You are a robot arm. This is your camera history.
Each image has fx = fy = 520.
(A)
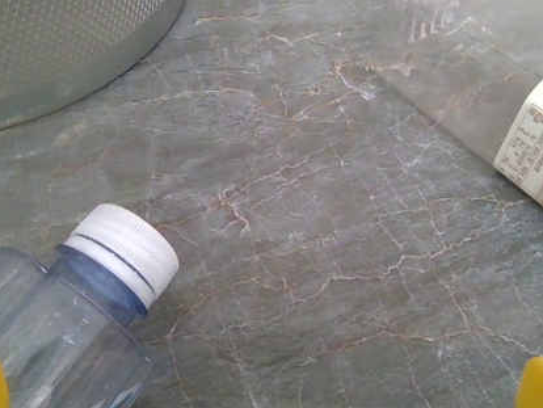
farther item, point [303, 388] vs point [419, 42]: Point [419, 42].
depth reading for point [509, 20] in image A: 183 millimetres.
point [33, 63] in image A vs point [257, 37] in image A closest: Point [33, 63] in image A.
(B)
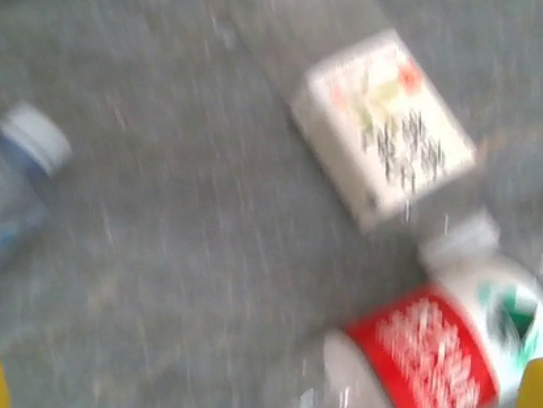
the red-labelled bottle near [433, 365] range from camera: 217 millimetres.
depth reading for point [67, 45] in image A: 206 millimetres.
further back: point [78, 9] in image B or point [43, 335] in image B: Point [78, 9] in image B.
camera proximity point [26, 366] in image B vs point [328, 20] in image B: Point [26, 366] in image B.
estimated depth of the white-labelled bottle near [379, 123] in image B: 264 millimetres.
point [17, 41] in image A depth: 193 millimetres.
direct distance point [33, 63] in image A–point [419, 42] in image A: 156 millimetres.
